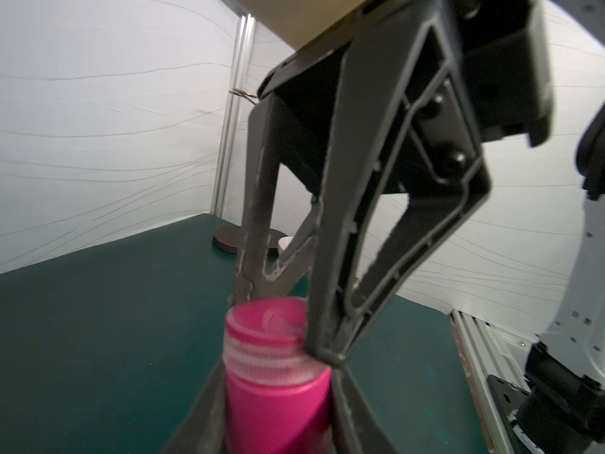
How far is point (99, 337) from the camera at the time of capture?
31.7cm

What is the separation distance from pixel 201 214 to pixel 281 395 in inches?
30.08

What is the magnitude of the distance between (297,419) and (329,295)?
0.034 metres

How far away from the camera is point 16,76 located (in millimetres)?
308

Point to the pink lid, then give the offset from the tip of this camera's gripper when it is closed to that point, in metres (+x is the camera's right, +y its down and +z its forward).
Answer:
[264, 334], offset (-0.003, -0.019, -0.024)

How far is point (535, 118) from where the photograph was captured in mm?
89

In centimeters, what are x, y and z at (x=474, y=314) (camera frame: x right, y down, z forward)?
(41.7, 20.1, 66.5)

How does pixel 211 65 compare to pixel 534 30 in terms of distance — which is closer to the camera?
pixel 534 30

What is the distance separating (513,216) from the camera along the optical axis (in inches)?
23.59

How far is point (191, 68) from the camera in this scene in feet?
1.879

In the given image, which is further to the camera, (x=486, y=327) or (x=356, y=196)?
(x=486, y=327)

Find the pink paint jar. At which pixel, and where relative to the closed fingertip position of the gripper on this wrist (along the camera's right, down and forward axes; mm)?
[278, 412], offset (1, -1, -26)

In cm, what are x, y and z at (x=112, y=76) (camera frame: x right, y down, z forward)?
(-33.8, -25.0, 41.9)

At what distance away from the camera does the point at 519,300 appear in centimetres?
63.2

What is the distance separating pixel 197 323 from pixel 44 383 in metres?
0.175

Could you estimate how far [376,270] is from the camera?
91 millimetres

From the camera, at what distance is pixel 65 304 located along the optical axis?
1.131 ft

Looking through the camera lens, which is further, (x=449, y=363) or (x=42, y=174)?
(x=449, y=363)

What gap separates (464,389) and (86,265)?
669mm
